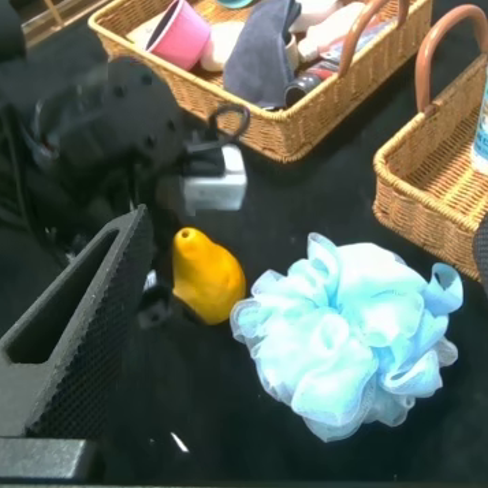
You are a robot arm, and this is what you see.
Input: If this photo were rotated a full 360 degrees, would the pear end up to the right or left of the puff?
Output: left
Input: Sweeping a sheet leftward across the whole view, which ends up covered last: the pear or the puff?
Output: the pear
